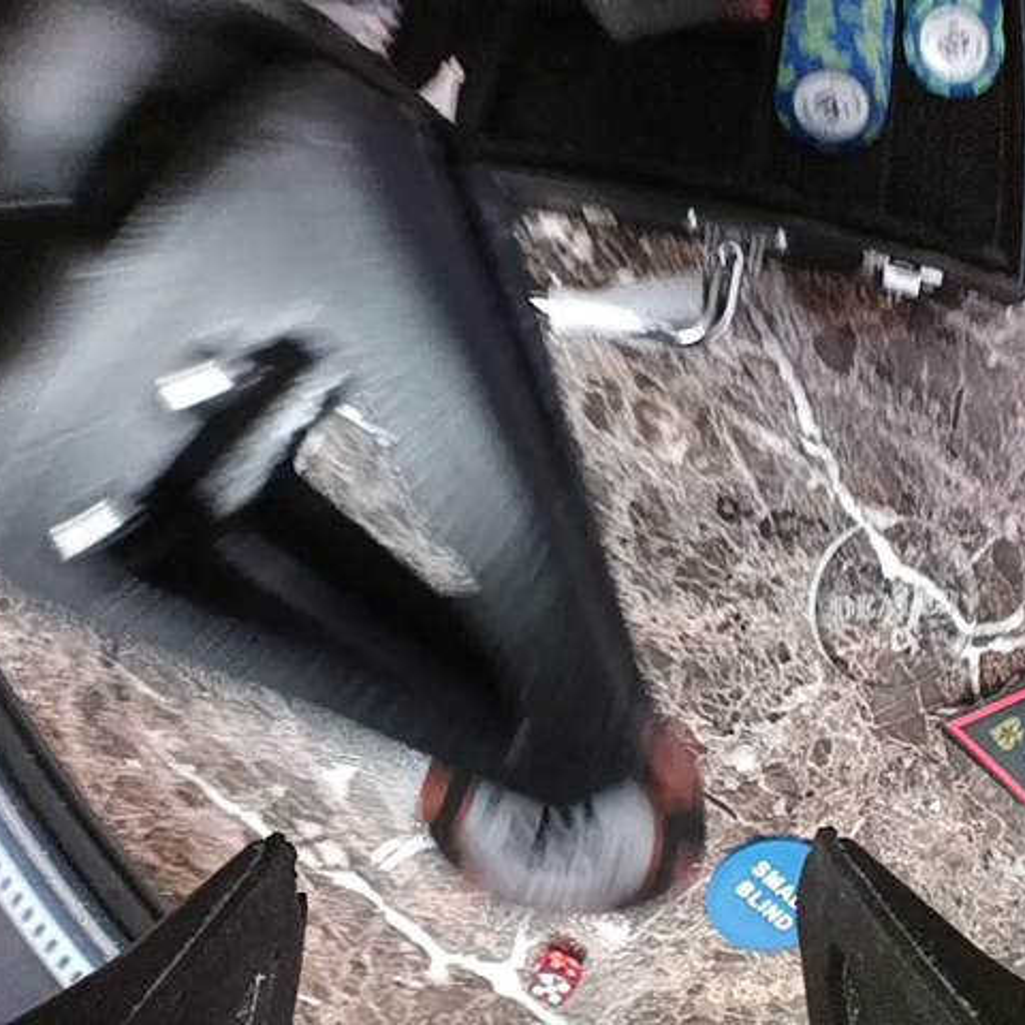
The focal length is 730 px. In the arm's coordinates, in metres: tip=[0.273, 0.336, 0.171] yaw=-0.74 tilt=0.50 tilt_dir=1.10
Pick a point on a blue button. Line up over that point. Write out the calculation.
Blue button: at (750, 902)
Spot straight below the gripper: (550, 885)
Gap right in the image ≈ 0.050 m
Gap up in the image ≈ -0.084 m
Image right, in the arm's axes = (cos(yaw), sin(yaw)) = (cos(-0.74), sin(-0.74)) = (0.738, -0.674)
Image up, in the arm's axes = (-sin(yaw), cos(yaw)) = (0.674, 0.738)
Move = gap right × image right + gap up × image up = 0.050 × (0.738, -0.674) + (-0.084) × (0.674, 0.738) = (-0.020, -0.096) m
New position = tip + move = (0.273, 0.336) + (-0.020, -0.096) = (0.253, 0.240) m
Length of the move = √((-0.020)² + (-0.096)²) = 0.098 m
Already lined up (within 0.02 m)? 0.098 ≥ 0.02, so no
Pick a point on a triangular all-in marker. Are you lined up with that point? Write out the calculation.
Triangular all-in marker: at (1021, 731)
Spot straight below the gripper: (550, 885)
Gap right in the image ≈ 0.146 m
Gap up in the image ≈ -0.021 m, ignoring height (the point only appears above the landing spot because of the viewpoint)
Image right, in the arm's axes = (cos(yaw), sin(yaw)) = (cos(-0.74), sin(-0.74)) = (0.738, -0.674)
Image up, in the arm's axes = (-sin(yaw), cos(yaw)) = (0.674, 0.738)
Move = gap right × image right + gap up × image up = 0.146 × (0.738, -0.674) + (-0.021) × (0.674, 0.738) = (0.094, -0.114) m
New position = tip + move = (0.273, 0.336) + (0.094, -0.114) = (0.367, 0.222) m
Length of the move = √(0.094² + (-0.114)²) = 0.148 m
Lined up (within 0.02 m)? 0.148 ≥ 0.02, so no
